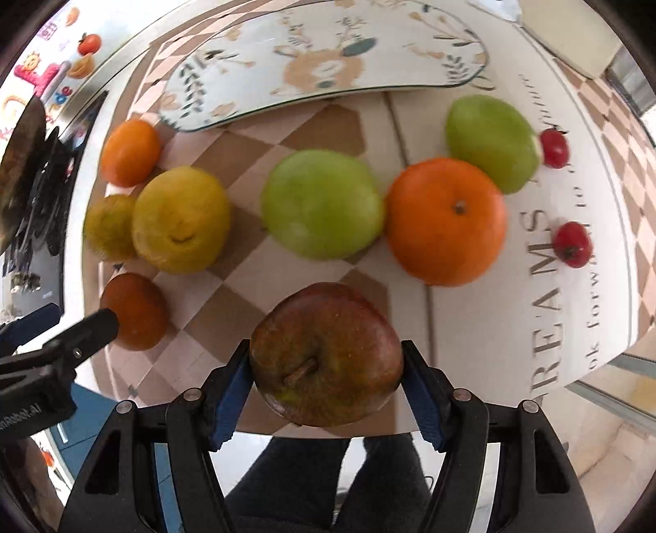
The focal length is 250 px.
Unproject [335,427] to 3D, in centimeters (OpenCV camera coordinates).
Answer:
(0.5, 9.4, 13.9)

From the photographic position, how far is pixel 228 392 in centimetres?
7.4

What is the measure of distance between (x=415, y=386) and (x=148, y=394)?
0.217 meters

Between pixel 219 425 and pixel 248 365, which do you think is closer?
pixel 219 425

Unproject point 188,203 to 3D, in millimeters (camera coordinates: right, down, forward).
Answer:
(-69, -37, 109)

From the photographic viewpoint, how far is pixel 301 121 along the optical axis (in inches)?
6.03

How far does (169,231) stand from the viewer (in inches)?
4.12

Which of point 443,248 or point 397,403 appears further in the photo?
point 397,403

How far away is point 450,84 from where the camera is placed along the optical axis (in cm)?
11.0

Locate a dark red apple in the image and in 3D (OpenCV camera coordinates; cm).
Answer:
[326, 357], at (0.0, 2.7, 8.4)

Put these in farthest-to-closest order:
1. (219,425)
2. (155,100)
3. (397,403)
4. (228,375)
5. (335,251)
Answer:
(155,100)
(397,403)
(335,251)
(228,375)
(219,425)

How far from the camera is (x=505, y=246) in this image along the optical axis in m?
0.128

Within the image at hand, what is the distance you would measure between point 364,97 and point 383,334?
161 millimetres

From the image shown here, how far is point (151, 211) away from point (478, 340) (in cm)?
19.4

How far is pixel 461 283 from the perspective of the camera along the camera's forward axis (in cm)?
10.4

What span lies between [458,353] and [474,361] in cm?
1.4

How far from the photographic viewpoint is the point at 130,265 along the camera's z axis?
6.83 inches

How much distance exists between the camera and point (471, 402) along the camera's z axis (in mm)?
64

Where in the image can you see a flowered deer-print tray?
[263, 70]
